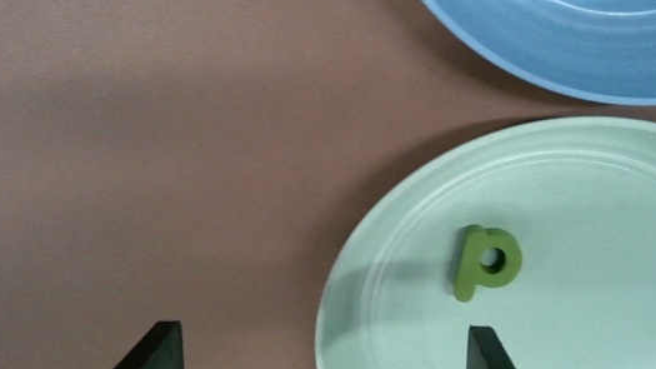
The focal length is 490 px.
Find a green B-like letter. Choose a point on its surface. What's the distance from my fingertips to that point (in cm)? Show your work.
Where the fingertips would meet: at (325, 348), depth ~ 16.4 cm
Green B-like letter: at (495, 273), depth ~ 19.9 cm
Ahead = object depth - fingertip depth = 19.9 - 16.4 = 3.5 cm
Right of the fingertips ~ 6.8 cm
Down from the fingertips ~ -1.8 cm
Distance = sqrt(ahead**2 + right**2 + down**2) = sqrt(3.5**2 + 6.8**2 + (-1.8)**2) = 7.9 cm
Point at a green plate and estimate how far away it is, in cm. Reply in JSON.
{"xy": [625, 309], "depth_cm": 20.6}
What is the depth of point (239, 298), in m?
0.225
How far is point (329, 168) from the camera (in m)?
0.203
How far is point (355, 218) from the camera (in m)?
0.209
